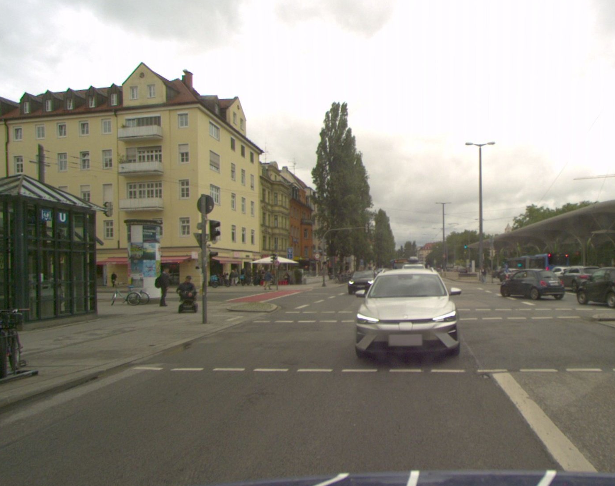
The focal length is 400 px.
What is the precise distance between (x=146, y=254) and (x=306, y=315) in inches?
403

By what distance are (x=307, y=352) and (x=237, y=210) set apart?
43.9m

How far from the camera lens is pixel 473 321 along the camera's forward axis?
1109 centimetres

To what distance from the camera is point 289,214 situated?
217ft

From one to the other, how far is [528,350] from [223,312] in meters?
12.9

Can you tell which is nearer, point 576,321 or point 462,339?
point 462,339

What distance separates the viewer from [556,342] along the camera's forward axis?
7.26 metres

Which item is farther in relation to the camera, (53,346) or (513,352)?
(53,346)

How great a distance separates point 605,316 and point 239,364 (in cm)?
1071

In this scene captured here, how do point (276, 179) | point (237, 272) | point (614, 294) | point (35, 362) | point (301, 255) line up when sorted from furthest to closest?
point (301, 255)
point (276, 179)
point (237, 272)
point (614, 294)
point (35, 362)

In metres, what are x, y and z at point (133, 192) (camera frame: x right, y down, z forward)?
(-16.12, -4.84, 46.50)

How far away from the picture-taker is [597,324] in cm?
864

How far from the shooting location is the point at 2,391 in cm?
669

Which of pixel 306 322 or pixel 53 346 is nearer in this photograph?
pixel 53 346

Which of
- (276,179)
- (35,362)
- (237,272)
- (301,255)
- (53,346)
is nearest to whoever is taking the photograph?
(35,362)

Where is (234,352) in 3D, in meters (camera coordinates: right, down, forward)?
(-1.40, 2.32, 9.08)

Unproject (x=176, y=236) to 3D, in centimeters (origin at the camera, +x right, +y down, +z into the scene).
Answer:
(-1177, -46, 4415)

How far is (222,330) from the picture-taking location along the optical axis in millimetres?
12517

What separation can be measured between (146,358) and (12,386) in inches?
91.7

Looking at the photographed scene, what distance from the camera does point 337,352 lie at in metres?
8.20

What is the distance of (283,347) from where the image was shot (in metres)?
9.25

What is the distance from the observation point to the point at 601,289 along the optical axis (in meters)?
12.8

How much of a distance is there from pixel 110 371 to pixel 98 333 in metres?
4.95
